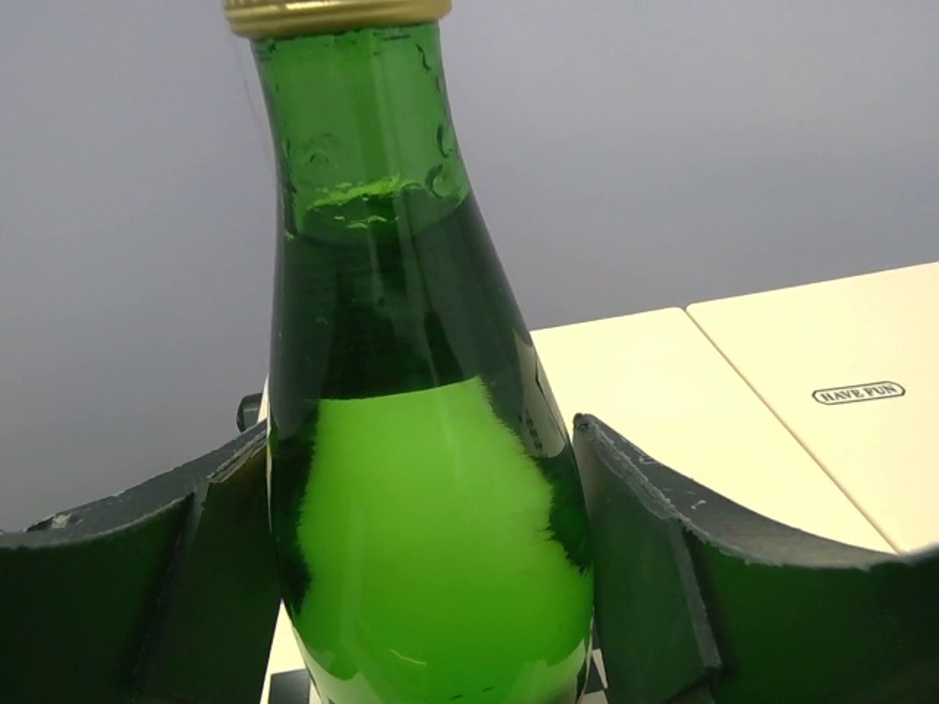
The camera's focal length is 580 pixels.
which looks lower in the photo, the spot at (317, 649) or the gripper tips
the spot at (317, 649)
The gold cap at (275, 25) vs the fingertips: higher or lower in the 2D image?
higher
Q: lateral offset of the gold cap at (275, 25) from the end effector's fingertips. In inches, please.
0.7 inches to the left
